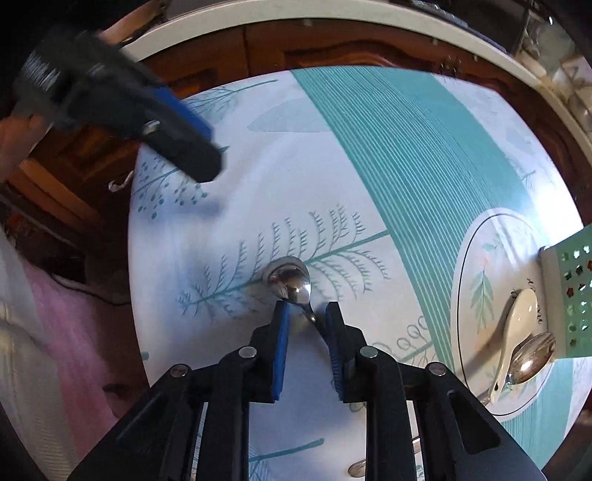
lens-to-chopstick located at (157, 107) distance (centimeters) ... Not found
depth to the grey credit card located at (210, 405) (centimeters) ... Not found
